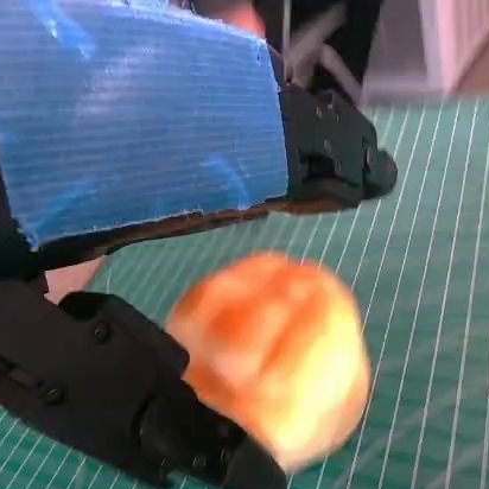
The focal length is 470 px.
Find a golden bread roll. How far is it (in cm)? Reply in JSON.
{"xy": [267, 326], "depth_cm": 13.8}
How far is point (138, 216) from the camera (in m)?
0.066
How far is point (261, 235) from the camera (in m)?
0.244
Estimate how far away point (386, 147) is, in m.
0.264
